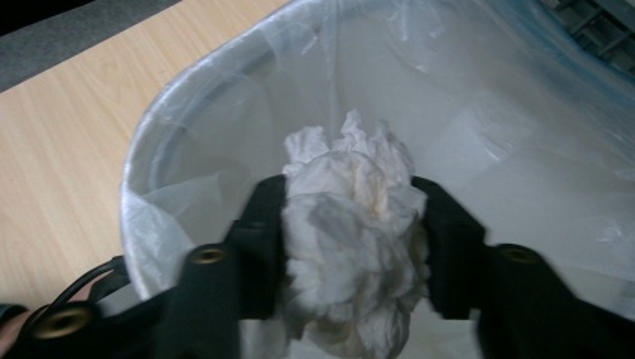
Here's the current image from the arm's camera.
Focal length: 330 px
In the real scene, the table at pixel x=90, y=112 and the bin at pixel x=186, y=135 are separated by 348 millimetres, point to point.
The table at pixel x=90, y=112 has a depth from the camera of 403 millimetres.
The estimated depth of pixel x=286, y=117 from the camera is 189 millimetres.
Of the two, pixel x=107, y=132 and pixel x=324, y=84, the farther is pixel x=107, y=132.
